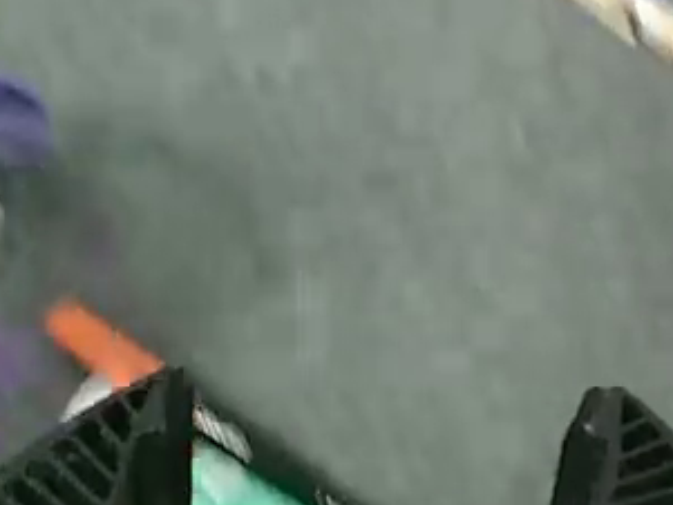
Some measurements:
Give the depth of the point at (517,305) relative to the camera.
The camera sees the point at (517,305) at a depth of 28.6 cm.
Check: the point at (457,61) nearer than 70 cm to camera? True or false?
True.
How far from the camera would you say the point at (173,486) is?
From where the picture was taken, the point at (173,486) is about 11.7 cm away.
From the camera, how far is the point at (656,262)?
The distance from the camera to the point at (656,262) is 29.3 cm.
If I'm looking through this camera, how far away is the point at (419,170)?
The camera is separated from the point at (419,170) by 29.8 cm.
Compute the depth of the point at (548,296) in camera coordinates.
The picture puts the point at (548,296) at a depth of 28.8 cm.
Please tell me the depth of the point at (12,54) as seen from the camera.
The picture puts the point at (12,54) at a depth of 30.3 cm.
